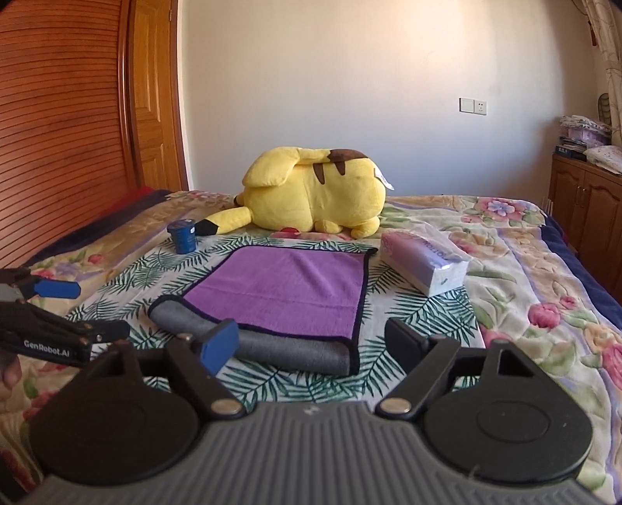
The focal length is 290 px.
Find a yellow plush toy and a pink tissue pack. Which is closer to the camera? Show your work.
Yellow plush toy: pixel (305, 190), depth: about 72.5 cm
Pink tissue pack: pixel (422, 255), depth: about 44.4 cm
Comparison: 44.4 < 72.5
Answer: pink tissue pack
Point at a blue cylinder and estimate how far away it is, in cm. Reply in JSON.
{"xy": [182, 230], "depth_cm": 58.9}
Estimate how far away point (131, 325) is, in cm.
37.4
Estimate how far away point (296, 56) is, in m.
1.445
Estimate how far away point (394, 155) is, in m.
1.578
